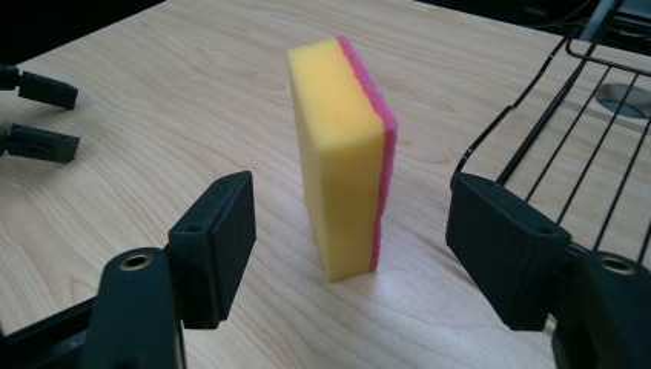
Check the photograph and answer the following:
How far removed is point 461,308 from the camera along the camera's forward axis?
0.587 feet

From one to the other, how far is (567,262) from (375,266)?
129mm

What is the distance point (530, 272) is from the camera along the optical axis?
0.07m

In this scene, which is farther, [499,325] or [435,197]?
[435,197]

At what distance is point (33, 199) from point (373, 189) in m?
0.27

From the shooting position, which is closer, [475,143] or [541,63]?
[475,143]

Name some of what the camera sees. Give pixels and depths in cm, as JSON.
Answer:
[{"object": "sponge", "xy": [343, 154], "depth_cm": 11.6}]

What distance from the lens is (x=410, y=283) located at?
18.9 centimetres

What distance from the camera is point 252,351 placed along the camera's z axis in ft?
0.56

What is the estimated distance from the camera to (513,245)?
0.241 ft

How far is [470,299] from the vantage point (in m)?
0.18

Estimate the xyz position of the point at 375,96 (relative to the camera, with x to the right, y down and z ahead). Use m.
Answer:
(0.019, -0.033, 0.124)

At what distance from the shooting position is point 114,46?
1.314 ft

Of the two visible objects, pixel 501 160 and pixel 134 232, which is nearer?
pixel 134 232

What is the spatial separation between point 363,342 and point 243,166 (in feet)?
0.50

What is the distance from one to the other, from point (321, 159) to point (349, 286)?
101 mm

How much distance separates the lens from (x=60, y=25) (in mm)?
484

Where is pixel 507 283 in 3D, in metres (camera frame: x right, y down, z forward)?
(0.041, 0.022, 0.075)
